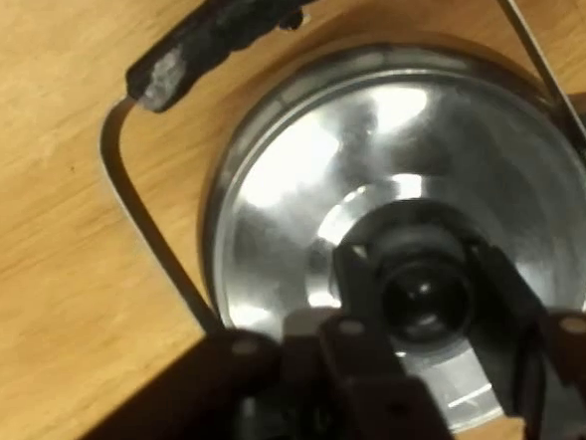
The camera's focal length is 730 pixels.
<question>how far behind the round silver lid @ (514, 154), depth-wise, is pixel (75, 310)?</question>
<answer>Looks like 3.9 inches.</answer>
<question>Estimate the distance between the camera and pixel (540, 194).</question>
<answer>Roughly 6.7 inches.</answer>
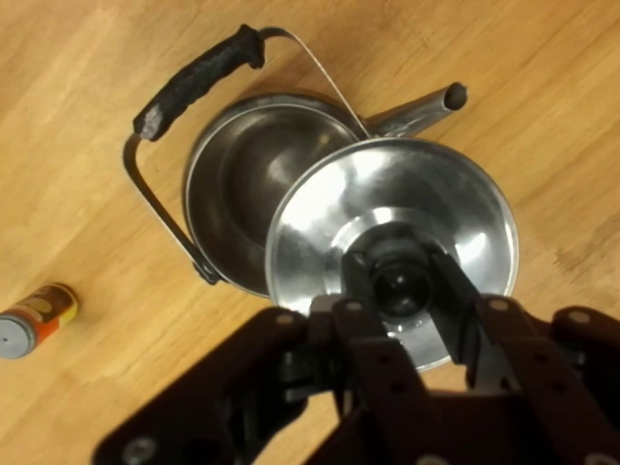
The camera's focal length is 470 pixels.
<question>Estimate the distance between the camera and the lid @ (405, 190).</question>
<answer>Roughly 6.8 inches.</answer>
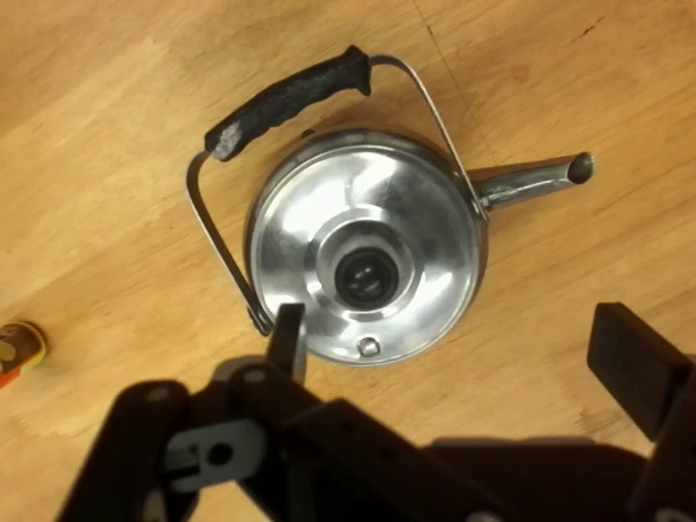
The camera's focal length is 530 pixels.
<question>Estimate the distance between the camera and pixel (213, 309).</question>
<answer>Roughly 12.1 inches.</answer>
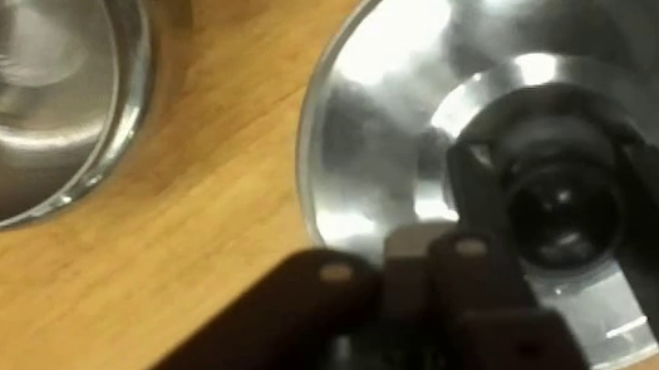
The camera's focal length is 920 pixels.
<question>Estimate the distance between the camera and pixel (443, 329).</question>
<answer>Roughly 4.3 inches.</answer>
